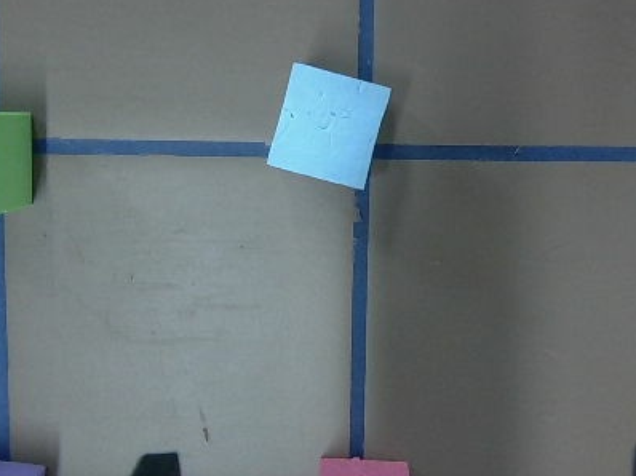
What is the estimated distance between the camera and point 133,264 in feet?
1.61

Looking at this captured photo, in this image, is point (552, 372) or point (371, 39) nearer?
point (371, 39)

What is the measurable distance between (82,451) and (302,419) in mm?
150

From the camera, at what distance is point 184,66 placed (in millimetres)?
471

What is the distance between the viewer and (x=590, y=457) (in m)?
0.51

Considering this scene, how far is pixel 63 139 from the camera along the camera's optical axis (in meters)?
0.48

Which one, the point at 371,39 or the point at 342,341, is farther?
the point at 342,341

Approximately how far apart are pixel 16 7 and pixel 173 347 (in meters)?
0.24

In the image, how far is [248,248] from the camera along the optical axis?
488 millimetres

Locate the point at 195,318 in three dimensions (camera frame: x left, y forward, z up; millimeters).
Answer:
(81, 496, -53)

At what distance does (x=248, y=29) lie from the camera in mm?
467

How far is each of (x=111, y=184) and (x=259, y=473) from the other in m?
0.22

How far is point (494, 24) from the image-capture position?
46.2cm

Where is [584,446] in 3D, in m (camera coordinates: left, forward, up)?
(-0.180, 0.503, -0.141)

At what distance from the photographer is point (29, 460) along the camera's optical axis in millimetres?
514

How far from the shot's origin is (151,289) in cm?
49.4

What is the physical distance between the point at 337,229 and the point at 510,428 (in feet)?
0.59

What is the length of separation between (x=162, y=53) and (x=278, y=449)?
0.895 ft

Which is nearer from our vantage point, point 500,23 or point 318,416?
point 500,23

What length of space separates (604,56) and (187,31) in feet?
0.88

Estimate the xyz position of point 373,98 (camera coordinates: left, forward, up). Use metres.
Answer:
(-0.031, 0.413, 0.079)
